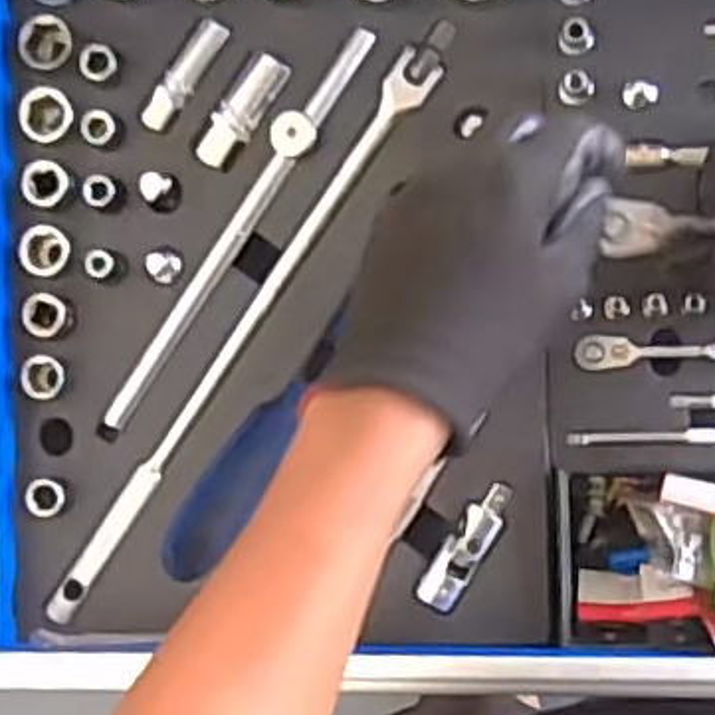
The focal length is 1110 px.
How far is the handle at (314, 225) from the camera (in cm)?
58.9
